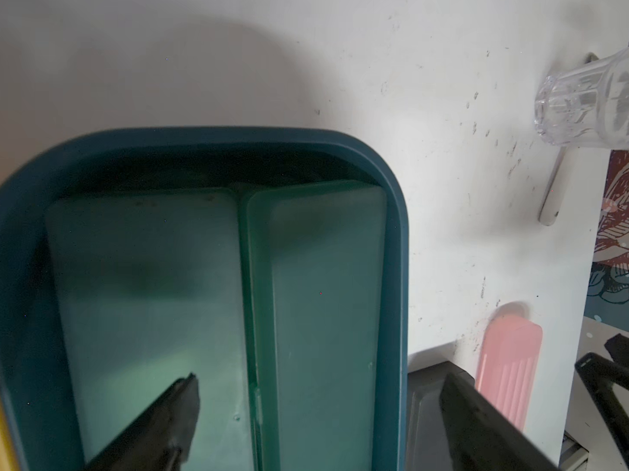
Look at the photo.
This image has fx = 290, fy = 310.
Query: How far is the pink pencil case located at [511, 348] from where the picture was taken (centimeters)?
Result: Around 30 centimetres
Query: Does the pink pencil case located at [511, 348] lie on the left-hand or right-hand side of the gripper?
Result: Right
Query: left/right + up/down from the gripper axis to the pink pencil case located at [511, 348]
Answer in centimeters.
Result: Right 20 centimetres, then down 16 centimetres
